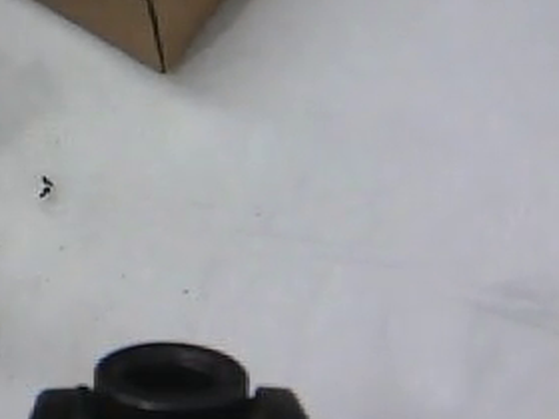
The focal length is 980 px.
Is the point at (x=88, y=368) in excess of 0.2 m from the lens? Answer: yes
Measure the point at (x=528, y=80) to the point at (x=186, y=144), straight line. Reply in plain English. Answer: About 0.124 m, straight-line.
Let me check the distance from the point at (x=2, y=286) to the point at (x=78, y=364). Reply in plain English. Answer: I'd say 0.039 m.
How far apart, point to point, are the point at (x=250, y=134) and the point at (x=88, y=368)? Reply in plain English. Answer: Around 0.101 m, point to point.
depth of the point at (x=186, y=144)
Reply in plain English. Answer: Its depth is about 0.352 m.
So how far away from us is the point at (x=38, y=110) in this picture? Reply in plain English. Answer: The camera is 0.355 m from the point at (x=38, y=110).
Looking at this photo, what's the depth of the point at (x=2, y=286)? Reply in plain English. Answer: Maybe 0.332 m.
